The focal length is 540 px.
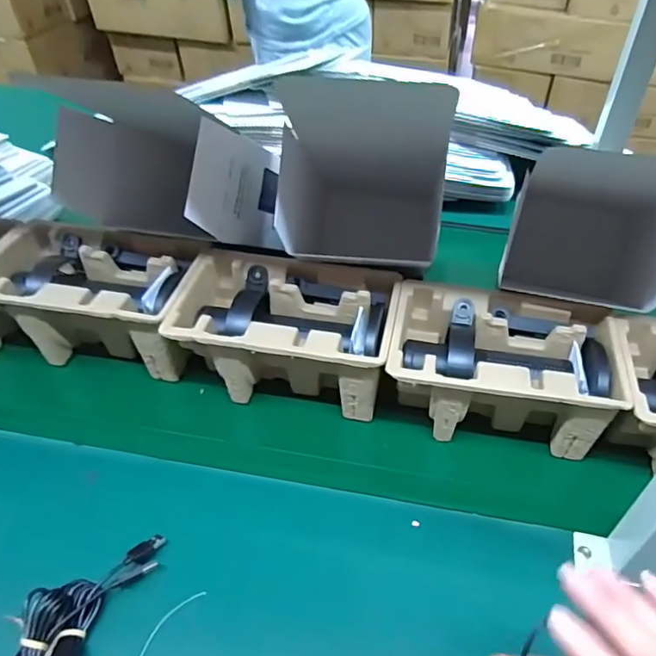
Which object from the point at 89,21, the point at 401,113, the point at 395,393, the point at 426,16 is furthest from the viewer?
the point at 89,21

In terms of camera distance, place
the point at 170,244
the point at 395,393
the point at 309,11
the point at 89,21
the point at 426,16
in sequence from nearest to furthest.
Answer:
the point at 395,393 → the point at 170,244 → the point at 309,11 → the point at 426,16 → the point at 89,21

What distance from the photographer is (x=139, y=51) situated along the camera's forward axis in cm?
211.5

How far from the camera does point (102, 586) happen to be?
0.444 meters

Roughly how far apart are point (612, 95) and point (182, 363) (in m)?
0.646

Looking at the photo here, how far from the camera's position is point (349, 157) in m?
0.795

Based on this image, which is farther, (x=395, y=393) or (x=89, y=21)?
(x=89, y=21)

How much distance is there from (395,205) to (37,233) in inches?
18.83

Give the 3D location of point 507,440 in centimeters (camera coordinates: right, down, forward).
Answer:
(20.0, 12.5, 57.0)

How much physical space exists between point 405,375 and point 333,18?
106.9 cm

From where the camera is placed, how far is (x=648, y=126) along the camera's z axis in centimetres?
176.9

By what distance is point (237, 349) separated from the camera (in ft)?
1.779

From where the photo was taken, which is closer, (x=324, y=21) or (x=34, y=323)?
(x=34, y=323)

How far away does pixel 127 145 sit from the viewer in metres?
0.649

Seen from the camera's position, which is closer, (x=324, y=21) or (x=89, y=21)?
(x=324, y=21)

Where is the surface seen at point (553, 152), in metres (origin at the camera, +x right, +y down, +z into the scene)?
(0.331, -0.255, 0.768)

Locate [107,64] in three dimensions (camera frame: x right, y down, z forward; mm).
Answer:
(-846, -1023, 2258)

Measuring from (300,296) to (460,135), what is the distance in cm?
47.0

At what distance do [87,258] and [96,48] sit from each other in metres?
1.927

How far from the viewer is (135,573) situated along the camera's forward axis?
1.475 feet

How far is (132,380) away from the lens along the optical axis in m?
0.670

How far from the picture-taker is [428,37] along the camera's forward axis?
178.8 cm

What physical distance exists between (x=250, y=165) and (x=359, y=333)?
22.9 cm
